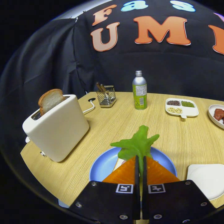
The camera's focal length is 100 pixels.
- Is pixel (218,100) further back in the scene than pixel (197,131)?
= Yes
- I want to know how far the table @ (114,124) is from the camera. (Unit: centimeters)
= 40.7
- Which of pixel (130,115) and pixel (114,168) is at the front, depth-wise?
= pixel (114,168)
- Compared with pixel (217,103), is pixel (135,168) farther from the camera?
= No
